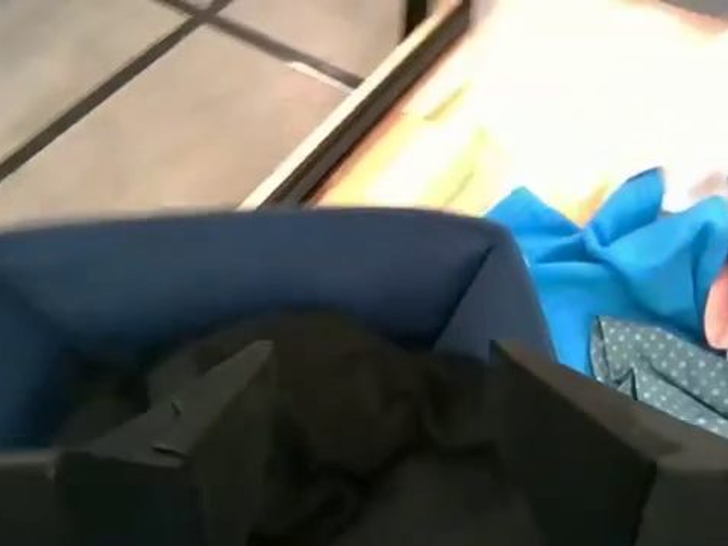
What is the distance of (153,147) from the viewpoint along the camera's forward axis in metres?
1.644

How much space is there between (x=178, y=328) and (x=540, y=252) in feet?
0.849

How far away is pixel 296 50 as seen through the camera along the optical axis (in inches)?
74.62

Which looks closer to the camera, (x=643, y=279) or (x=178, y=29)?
(x=643, y=279)

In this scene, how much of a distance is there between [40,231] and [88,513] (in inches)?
9.03

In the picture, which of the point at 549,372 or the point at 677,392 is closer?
the point at 549,372

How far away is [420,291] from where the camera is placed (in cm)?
27.9

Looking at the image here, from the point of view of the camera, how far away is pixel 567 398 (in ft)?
0.253

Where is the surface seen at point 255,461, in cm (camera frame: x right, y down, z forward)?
(-1.9, 3.3, 8.5)

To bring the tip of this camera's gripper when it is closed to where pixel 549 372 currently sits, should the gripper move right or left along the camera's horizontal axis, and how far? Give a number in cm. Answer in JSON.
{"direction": "right", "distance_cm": 2.7}

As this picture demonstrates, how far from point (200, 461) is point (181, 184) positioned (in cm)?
162.7

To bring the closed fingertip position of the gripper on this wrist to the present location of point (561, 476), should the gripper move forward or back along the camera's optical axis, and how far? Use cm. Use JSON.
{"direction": "back", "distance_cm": 3.1}

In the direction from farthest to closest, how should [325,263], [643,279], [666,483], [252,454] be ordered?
[643,279]
[325,263]
[252,454]
[666,483]

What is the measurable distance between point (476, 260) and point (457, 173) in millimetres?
189

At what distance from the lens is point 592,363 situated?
333 mm

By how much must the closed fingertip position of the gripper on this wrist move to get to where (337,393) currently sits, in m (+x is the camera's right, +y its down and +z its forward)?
(-0.019, 0.038, 0.125)

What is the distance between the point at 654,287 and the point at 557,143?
16.9 cm

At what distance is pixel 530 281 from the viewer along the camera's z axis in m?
0.230

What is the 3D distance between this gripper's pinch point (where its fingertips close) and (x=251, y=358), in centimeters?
3.3

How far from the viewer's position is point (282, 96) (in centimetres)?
175.9

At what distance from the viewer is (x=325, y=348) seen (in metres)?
0.245

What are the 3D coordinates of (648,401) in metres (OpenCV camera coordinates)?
(0.179, 0.081, 0.314)

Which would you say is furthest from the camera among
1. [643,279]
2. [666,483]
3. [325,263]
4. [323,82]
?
[323,82]

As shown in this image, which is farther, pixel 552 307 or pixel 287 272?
pixel 552 307

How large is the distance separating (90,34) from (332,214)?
7.460 feet

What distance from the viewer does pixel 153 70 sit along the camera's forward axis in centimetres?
185.3

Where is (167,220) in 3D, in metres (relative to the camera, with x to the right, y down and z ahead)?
(-0.095, -0.025, 0.233)
